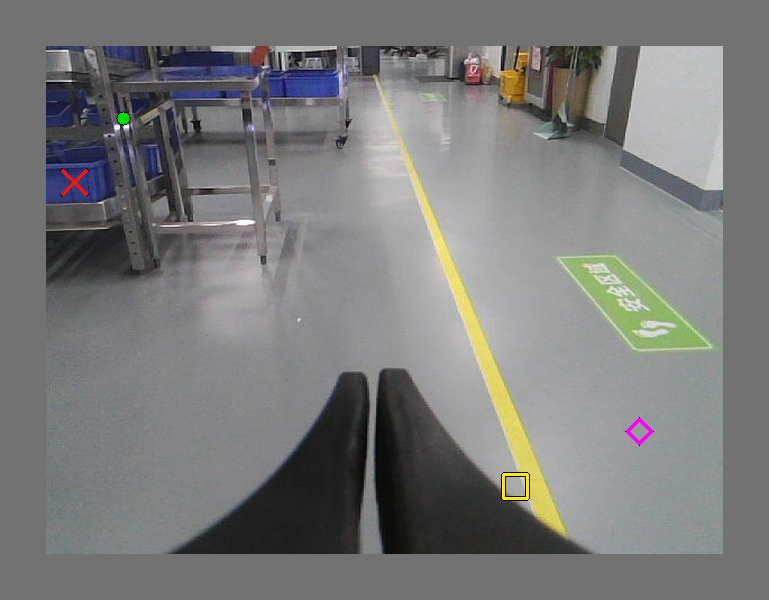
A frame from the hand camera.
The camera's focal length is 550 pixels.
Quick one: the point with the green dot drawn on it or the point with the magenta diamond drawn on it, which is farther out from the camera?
the point with the green dot drawn on it

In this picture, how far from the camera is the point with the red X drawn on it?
2.03 m

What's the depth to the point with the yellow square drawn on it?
1.31 m

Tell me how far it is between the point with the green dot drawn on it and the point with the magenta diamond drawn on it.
2.02 m

